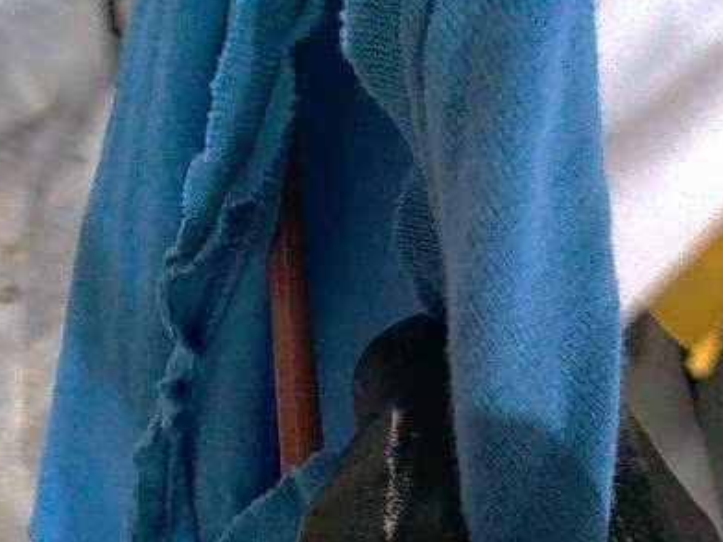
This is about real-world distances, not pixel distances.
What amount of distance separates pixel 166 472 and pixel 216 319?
0.04 metres

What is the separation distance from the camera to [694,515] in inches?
2.43

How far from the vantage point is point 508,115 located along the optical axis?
6.3 centimetres

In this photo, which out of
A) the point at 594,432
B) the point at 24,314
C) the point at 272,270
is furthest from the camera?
the point at 24,314

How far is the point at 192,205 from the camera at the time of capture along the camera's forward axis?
0.12 metres

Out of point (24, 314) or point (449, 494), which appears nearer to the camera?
point (449, 494)

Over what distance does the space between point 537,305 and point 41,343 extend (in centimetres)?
79.3

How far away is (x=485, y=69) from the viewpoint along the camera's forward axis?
0.06 m

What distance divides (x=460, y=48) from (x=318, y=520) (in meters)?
0.04

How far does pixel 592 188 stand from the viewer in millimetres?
62

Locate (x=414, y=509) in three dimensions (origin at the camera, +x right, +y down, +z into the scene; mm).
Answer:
(4, 19, 58)

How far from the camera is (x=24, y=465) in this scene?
2.333 ft

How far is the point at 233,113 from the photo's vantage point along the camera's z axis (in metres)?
0.11

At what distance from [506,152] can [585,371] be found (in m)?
0.02

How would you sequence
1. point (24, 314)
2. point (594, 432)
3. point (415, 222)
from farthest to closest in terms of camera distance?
point (24, 314) > point (415, 222) > point (594, 432)

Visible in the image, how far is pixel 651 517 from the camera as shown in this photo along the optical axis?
0.06m

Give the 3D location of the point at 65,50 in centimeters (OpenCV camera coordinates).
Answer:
(-36.6, -27.1, 97.7)

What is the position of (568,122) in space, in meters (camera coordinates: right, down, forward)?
(0.018, -0.012, 0.063)

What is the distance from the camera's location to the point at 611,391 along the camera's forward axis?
59 mm

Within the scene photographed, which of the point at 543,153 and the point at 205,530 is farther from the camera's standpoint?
the point at 205,530

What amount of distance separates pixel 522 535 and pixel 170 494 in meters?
0.10

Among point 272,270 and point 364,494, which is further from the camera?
point 272,270

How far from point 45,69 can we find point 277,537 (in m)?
0.96
